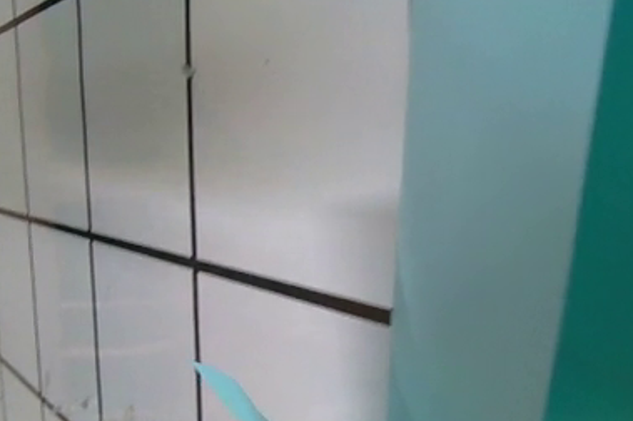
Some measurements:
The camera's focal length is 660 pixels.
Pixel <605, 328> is 0.0 cm above the work surface.
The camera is 9.2 cm above the work surface.
